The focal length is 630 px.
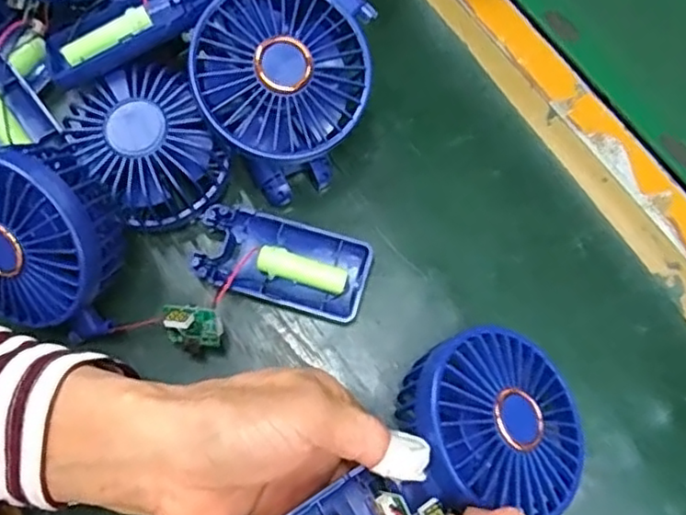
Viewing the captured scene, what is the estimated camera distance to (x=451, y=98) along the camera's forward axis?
1.243 feet

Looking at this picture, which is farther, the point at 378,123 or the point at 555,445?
the point at 378,123

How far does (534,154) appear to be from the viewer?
1.216ft

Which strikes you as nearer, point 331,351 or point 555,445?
point 555,445

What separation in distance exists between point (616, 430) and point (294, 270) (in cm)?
18.8

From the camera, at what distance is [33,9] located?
35.8 cm

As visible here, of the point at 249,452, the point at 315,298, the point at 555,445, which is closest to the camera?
the point at 249,452

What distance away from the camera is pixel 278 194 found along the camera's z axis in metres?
0.352

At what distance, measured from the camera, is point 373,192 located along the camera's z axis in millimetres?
363

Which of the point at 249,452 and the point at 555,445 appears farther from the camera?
the point at 555,445

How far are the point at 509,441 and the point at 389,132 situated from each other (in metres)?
0.186

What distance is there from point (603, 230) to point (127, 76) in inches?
10.82

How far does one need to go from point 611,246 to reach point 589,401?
0.285ft

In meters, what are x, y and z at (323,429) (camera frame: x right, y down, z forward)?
(-0.007, 0.064, 0.237)

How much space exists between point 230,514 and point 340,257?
0.146m

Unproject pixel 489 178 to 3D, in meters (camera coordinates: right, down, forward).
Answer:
(0.085, -0.046, 0.368)

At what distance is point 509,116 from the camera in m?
0.377

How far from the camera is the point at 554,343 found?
342mm

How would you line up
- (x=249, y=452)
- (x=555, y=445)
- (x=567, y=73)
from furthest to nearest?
1. (x=567, y=73)
2. (x=555, y=445)
3. (x=249, y=452)

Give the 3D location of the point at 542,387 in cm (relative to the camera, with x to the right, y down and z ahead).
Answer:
(9.3, 6.1, 29.5)

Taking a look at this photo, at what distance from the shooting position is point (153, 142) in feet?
1.063

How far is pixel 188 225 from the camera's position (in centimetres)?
35.6

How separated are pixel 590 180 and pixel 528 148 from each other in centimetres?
4.0
